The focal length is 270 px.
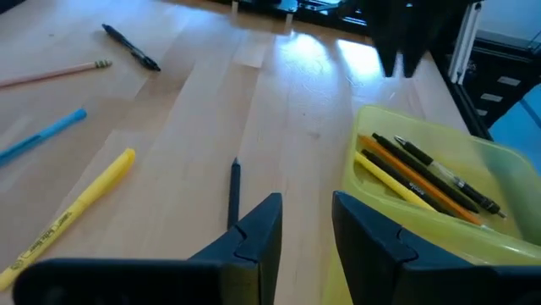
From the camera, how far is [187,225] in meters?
0.248

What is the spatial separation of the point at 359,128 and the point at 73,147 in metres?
0.334

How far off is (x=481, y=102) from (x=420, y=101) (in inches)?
12.39

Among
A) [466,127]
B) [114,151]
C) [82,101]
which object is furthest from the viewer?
[466,127]

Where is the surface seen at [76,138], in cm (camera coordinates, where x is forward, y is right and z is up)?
(28.7, -20.8, 1.9)

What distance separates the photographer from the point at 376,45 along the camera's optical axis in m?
0.270

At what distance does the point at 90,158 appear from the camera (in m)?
0.275

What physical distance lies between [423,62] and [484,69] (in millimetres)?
161

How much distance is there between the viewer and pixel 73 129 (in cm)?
29.3

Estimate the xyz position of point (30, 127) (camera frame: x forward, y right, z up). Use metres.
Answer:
(0.285, -0.256, 0.030)

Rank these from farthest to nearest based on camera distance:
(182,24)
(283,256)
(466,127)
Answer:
(182,24), (466,127), (283,256)

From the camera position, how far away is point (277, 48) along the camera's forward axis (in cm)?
47.3

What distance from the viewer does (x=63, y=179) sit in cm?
25.5

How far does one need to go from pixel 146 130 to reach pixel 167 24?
24.8cm

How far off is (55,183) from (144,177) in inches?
3.05

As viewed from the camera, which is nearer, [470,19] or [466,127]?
[466,127]

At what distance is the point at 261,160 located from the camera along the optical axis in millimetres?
311

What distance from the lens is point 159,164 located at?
284 mm

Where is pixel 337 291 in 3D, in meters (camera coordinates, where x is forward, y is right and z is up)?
(0.235, 0.056, -0.116)

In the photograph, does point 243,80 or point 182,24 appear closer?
point 243,80

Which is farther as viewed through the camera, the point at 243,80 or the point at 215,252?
the point at 243,80

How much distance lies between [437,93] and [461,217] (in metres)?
0.259

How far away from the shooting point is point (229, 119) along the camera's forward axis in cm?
34.4
